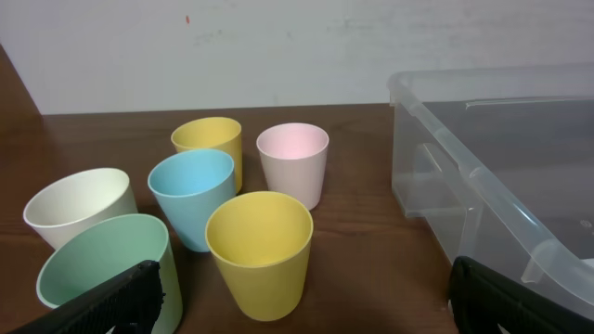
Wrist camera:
Input: Need depth of the surface at (256, 297) from the camera. Give it in centimeters. No need to be exact.
Output: 21 centimetres.
Input: How far is the surface at (342, 318) from me, looking through this camera, in centimeters? No need to be exact.
Output: 24 centimetres.
Input: Distance from the surface at (221, 313) to the surface at (525, 105), in centimeters? No need to be exact.
Output: 40 centimetres.
Input: depth check: the surface at (221, 313) vs the surface at (525, 105), which is farther
Output: The surface at (525, 105).
Input: Compared with the surface at (123, 137), is the surface at (353, 218) closer to the camera?
Output: Yes.
Input: Please report the distance between the lens and the surface at (200, 164). Give it in centimeters. No need to be exact.
Output: 32 centimetres.
